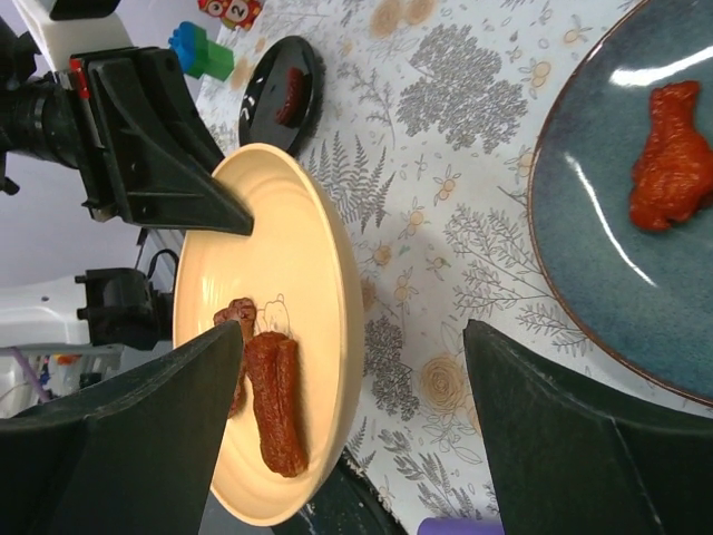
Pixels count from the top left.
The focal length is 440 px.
Question: Could you tell me how far apart the surface at (400, 320) and the surface at (252, 455) really are? (in mm) Digits only.
Answer: 150

Question: Of the two, the surface at (272, 465) and the surface at (400, 320), which is closest to the camera?
Answer: surface at (272, 465)

Question: Can you measure the surface at (407, 212) to the surface at (272, 465)? (in mm) Digits only.
Answer: 215

Question: Please identify which of the surface at (186, 166) and the surface at (381, 427) is nearest the camera.
Answer: surface at (186, 166)

